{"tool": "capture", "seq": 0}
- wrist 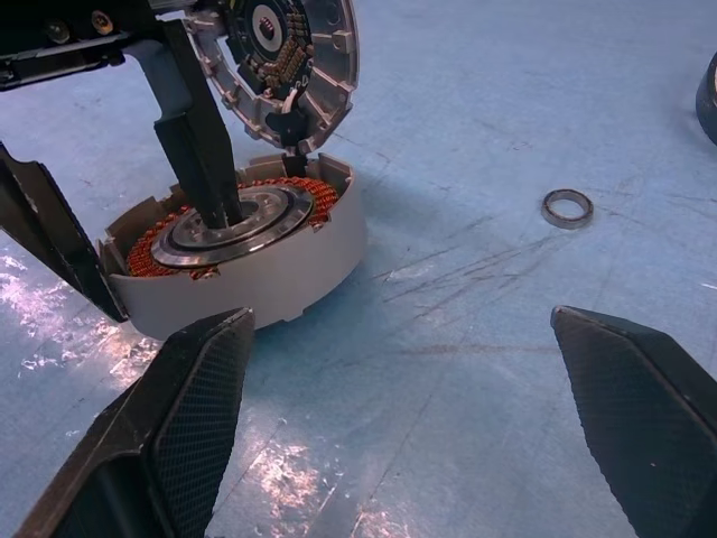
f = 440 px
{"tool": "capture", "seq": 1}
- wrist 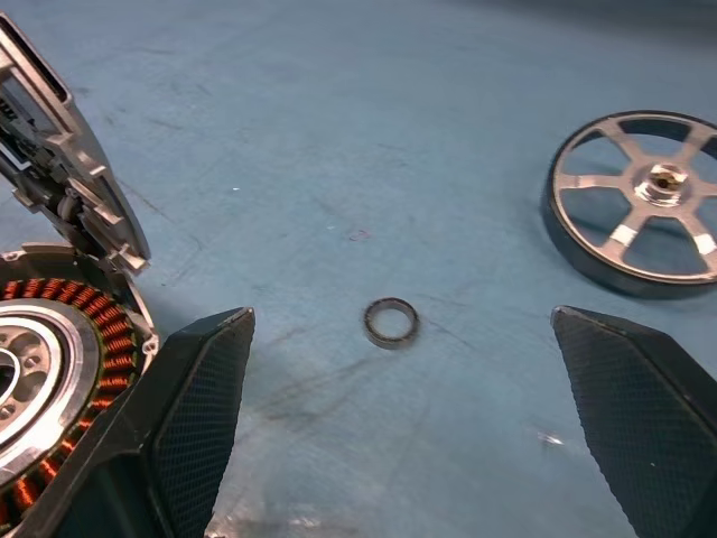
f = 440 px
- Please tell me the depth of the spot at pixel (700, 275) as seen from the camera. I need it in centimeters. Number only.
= 16.0
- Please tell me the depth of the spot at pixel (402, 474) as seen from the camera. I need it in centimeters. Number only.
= 13.2
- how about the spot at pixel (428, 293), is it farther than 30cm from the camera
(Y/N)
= N
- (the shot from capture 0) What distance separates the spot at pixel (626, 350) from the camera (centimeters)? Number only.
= 7.5
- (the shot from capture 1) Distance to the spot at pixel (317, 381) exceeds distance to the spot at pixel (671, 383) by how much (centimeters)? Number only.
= 8.5
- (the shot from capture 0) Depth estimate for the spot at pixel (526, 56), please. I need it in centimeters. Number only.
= 27.5
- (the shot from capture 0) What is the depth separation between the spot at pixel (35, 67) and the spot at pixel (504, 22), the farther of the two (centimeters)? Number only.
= 19.7
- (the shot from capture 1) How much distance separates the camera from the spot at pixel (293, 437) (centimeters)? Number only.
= 13.8
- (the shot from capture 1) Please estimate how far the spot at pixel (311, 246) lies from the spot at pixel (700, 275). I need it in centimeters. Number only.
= 14.8
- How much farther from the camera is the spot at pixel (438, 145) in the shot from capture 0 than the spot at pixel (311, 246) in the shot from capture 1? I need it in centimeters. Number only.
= 3.9
